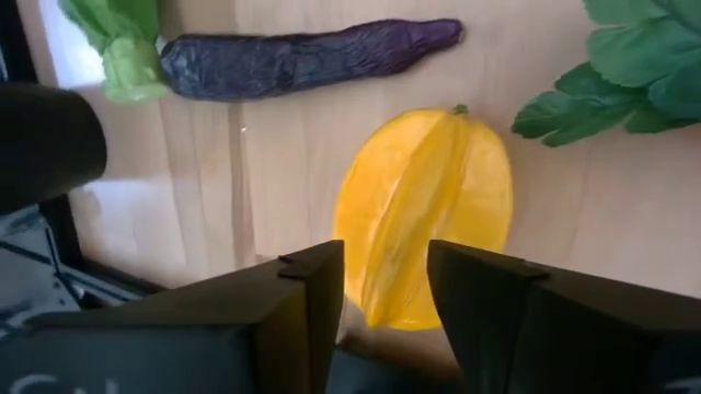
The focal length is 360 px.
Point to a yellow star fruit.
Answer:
[427, 208]

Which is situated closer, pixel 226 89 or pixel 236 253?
pixel 226 89

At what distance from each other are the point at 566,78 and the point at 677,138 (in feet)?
0.15

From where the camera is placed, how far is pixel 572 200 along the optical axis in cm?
15.5

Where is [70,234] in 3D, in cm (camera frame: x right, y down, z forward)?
(-29.5, 3.6, 36.5)

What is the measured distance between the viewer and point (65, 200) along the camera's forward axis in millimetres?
355

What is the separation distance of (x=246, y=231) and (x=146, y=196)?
0.11 m

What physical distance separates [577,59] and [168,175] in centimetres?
27.3

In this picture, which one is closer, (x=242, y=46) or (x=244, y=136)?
(x=242, y=46)

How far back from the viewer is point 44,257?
37.5 cm

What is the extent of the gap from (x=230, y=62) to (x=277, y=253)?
0.399 feet

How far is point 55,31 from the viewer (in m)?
0.30

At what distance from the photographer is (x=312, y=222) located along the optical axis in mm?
221

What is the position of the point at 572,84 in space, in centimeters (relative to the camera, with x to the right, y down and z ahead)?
(8.9, -4.7, 14.4)

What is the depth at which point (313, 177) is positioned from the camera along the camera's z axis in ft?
0.70

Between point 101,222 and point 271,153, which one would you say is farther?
point 101,222

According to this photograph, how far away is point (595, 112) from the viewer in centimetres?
14.1

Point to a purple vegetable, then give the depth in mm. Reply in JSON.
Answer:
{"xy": [296, 64], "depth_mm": 169}

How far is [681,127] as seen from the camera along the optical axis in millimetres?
133
